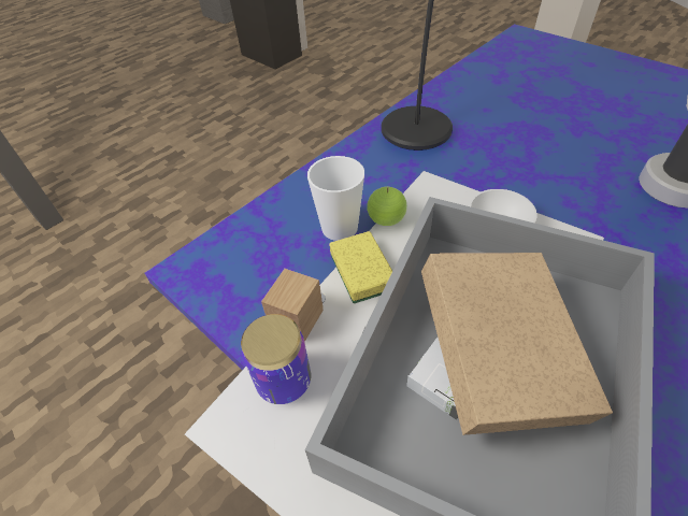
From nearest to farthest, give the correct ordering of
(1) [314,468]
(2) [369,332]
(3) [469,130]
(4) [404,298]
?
(1) [314,468], (2) [369,332], (4) [404,298], (3) [469,130]

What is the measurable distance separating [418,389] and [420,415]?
1.14 inches

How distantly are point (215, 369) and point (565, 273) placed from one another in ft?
3.14

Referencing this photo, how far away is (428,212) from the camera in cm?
64.9

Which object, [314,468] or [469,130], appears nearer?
[314,468]

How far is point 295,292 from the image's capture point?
57.1 cm

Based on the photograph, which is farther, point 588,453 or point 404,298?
point 404,298

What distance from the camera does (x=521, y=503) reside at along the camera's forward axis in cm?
46.1

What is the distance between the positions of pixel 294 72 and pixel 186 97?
57.2cm

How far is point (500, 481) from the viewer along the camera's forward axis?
476mm

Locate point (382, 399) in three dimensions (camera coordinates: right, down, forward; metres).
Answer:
(0.046, 0.170, 0.541)

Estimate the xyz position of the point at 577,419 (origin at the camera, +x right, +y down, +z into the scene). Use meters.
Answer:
(0.251, 0.174, 0.483)

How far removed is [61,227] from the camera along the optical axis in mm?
1673

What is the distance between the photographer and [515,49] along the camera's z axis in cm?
113.6

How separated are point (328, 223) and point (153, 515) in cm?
82.7

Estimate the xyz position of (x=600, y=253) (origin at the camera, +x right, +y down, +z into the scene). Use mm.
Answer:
(343, -6, 601)

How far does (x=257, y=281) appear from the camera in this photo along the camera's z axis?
676 mm

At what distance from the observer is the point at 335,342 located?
59.9 cm

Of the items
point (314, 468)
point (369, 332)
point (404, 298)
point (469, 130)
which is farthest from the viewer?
point (469, 130)

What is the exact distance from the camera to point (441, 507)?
15.67 inches

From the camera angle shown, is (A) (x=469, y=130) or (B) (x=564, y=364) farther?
(A) (x=469, y=130)

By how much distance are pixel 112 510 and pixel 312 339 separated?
2.633 ft

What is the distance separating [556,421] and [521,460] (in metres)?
0.06
